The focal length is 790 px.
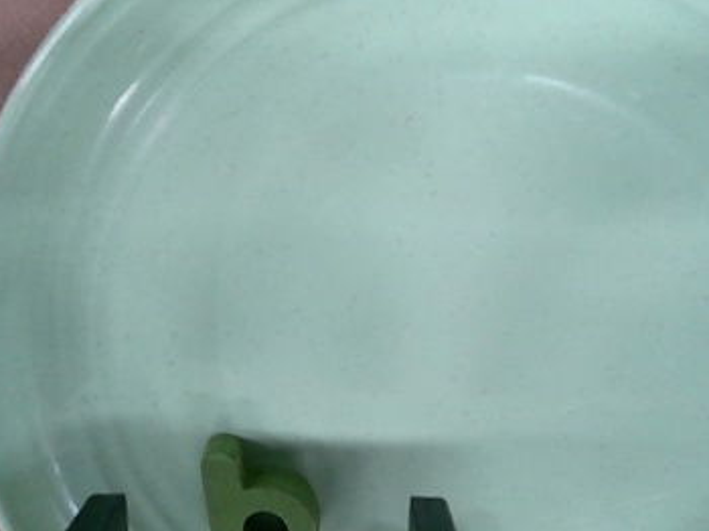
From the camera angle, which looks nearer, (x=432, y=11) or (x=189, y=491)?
(x=432, y=11)

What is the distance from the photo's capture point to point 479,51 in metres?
0.14

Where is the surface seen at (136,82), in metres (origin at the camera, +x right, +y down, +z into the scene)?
(-0.039, -0.033, 0.140)

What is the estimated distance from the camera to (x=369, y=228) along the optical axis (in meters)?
0.16

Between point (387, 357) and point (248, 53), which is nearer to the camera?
point (248, 53)

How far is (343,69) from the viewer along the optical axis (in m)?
0.15

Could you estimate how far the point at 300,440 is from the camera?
0.17 meters

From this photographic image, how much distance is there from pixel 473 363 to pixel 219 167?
6.6 cm

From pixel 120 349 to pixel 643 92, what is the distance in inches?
4.55

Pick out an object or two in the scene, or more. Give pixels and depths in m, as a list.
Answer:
- pale green plate [470,136]: 0.151 m

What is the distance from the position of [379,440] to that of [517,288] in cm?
4.5

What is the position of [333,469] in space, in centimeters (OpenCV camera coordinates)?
(-0.5, 4.6, 17.6)

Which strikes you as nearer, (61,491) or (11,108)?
(11,108)

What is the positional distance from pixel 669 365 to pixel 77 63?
0.13m

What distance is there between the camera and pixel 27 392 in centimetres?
15.5

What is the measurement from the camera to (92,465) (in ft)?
0.55

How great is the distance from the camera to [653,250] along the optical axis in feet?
0.52

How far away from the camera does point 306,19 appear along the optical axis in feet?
0.47
